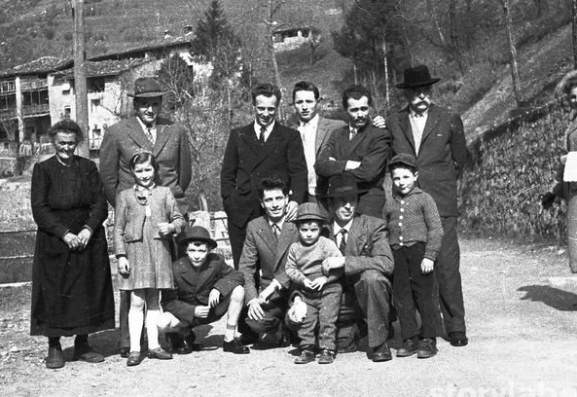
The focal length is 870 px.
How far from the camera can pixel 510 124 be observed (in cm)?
1638

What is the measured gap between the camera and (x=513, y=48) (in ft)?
74.5

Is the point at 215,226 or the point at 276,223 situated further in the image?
the point at 215,226

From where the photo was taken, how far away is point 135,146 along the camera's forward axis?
22.6 ft

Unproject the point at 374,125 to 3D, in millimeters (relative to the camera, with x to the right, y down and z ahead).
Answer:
(685, -588, 6932)

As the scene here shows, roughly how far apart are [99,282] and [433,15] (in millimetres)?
39450

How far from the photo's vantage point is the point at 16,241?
15.5 meters

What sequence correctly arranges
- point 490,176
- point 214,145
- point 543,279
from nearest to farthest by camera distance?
point 543,279 < point 490,176 < point 214,145

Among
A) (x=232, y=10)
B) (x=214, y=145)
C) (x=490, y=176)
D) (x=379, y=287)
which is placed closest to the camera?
(x=379, y=287)

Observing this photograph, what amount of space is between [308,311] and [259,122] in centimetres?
166

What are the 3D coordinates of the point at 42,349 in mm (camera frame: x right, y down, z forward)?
(-2132, 1311, 7509)

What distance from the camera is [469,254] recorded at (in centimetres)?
1366

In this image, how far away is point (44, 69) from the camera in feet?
158

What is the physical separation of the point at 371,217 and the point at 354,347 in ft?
3.25

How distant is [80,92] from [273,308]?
7.89m

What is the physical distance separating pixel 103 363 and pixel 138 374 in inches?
23.4

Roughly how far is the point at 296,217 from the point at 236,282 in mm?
719

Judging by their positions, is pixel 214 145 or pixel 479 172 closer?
pixel 479 172

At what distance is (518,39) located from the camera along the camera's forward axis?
3135 centimetres

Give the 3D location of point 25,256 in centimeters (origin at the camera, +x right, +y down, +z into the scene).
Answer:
(-443, 98, 1464)

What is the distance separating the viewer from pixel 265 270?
674 cm

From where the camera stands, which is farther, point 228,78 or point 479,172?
point 228,78

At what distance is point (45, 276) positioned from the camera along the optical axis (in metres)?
6.55
